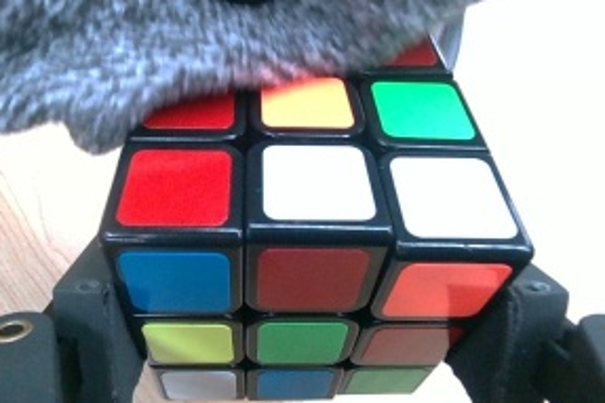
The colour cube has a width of 2.4 inches.
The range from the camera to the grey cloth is 2.8 inches.
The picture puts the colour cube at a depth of 2.4 inches.
